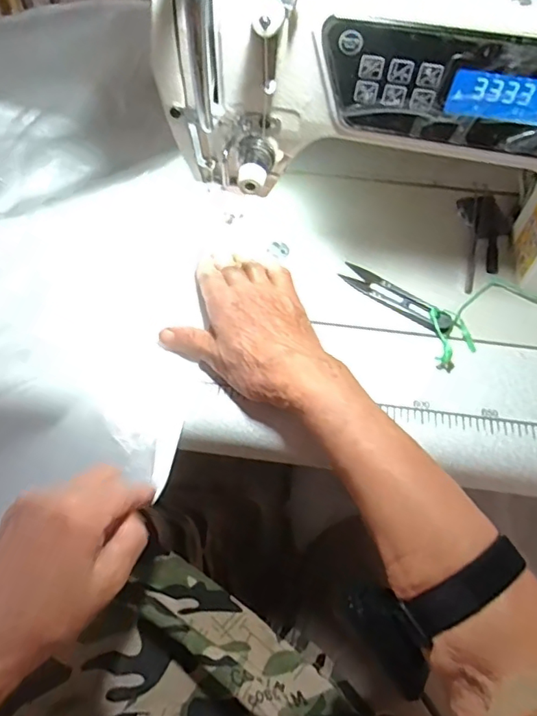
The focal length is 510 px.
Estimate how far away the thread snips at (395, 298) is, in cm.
42.4
